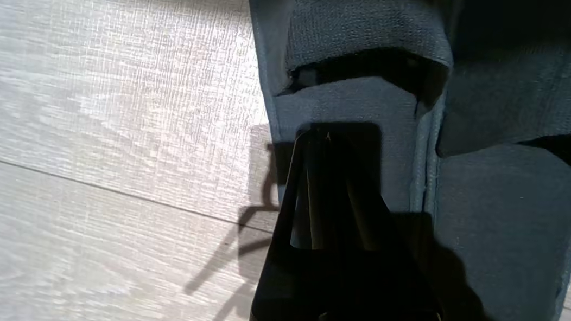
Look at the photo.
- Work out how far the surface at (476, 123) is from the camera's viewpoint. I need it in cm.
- Roughly 17.6 centimeters.
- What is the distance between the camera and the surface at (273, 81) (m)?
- Roughly 0.196 meters.
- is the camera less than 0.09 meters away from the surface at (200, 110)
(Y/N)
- N.
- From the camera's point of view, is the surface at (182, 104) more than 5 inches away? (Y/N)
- Y.
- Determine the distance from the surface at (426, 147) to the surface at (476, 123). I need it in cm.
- Roughly 2.7 centimeters.
